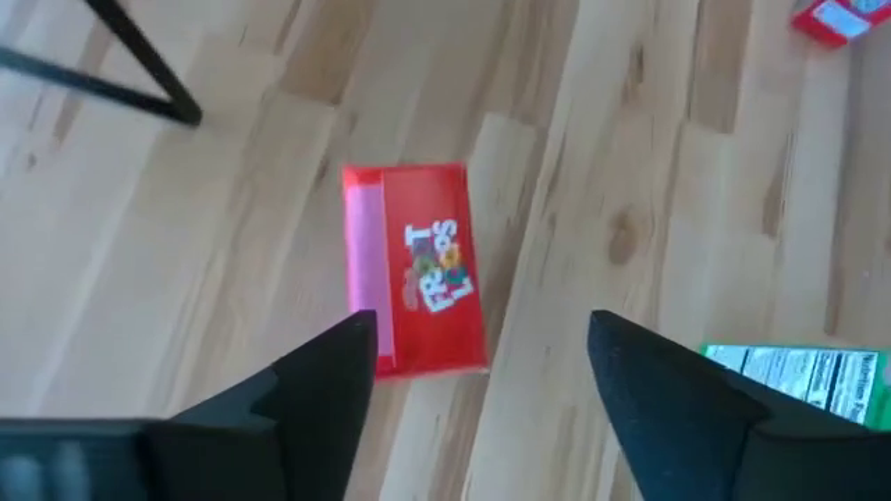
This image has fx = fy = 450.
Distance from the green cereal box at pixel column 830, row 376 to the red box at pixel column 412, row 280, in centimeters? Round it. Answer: Close to 20 cm.
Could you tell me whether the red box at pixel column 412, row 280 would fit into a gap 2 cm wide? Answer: Nope
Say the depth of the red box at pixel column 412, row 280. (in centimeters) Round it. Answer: It's about 15 cm away.
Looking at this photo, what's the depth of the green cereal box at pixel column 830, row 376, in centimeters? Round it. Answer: Depth: 20 cm.
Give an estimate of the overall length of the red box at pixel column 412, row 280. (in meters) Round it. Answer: Around 0.07 m long.
